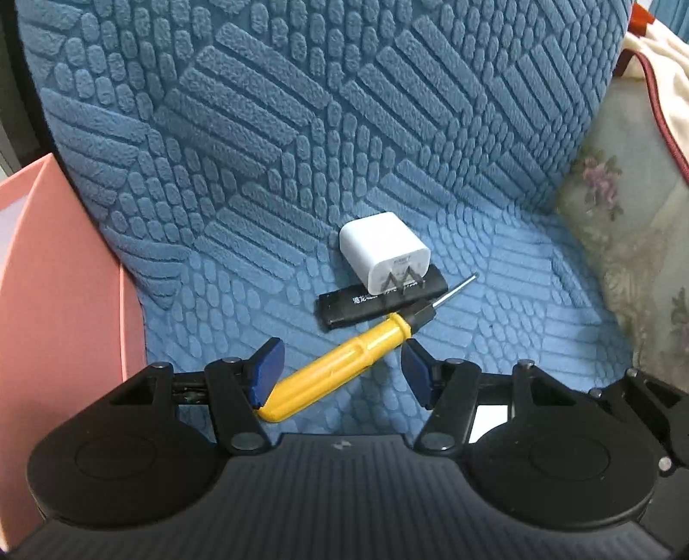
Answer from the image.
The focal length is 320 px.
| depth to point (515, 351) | 0.190 m. |
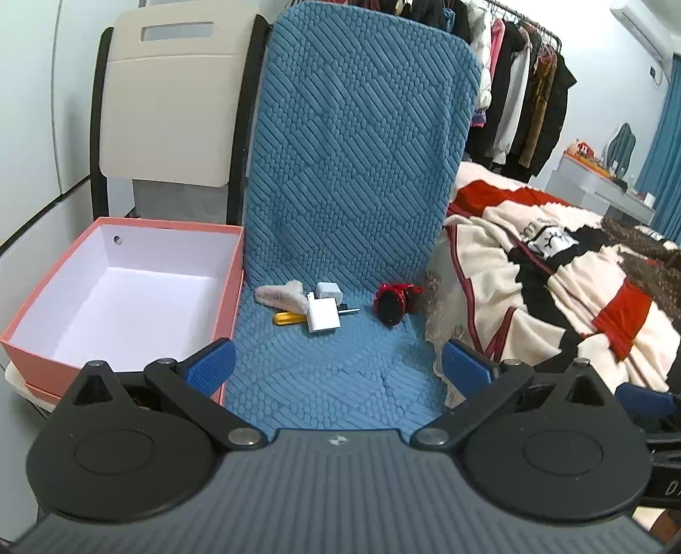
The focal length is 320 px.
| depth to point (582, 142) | 1.710 m. |
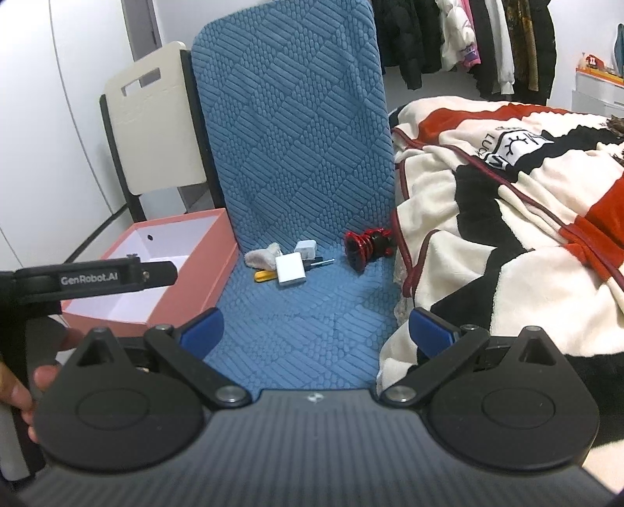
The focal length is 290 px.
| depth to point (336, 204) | 0.561 m. |
